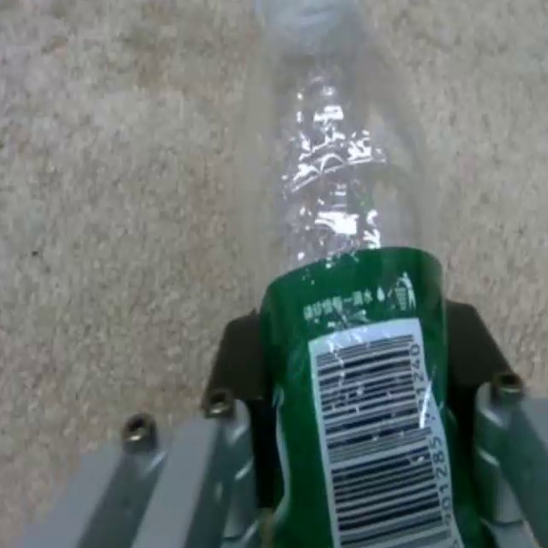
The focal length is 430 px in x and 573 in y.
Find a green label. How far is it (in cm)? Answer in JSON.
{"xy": [353, 323], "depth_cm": 10.1}
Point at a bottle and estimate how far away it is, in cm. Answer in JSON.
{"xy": [373, 490], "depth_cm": 9.2}
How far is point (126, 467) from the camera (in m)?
0.09
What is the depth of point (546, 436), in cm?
8.2
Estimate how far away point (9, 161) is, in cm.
12.9
